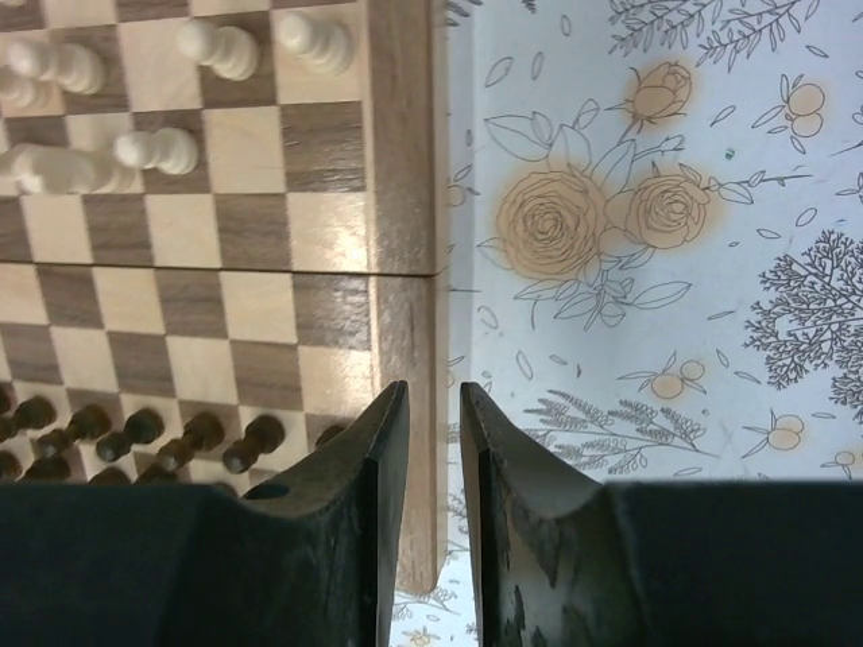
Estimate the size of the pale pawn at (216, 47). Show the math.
Physical size: about 2.8 cm
Opposite edges: (179, 35), (258, 62)
Size in the image = sqrt((258 - 179)^2 + (62 - 35)^2) = 83 px
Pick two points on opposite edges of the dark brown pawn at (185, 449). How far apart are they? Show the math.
Physical size: about 2.9 cm
Opposite edges: (166, 468), (217, 419)
Size in the image = sqrt((217 - 166)^2 + (468 - 419)^2) = 71 px
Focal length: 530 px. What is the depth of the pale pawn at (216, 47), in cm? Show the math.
Distance from the camera = focal length * physical size / size in the image = 530 * 2.8 / 83 = 17.9 cm
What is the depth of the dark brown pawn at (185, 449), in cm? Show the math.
Distance from the camera = focal length * physical size / size in the image = 530 * 2.9 / 71 = 21.6 cm
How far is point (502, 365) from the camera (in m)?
0.219
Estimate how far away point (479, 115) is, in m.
0.193
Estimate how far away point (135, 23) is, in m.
0.186
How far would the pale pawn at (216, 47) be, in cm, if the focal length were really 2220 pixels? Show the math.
Distance from the camera = focal length * physical size / size in the image = 2220 * 2.8 / 83 = 74.9 cm
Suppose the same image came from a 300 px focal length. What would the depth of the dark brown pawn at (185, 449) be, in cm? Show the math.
Distance from the camera = focal length * physical size / size in the image = 300 * 2.9 / 71 = 12.3 cm
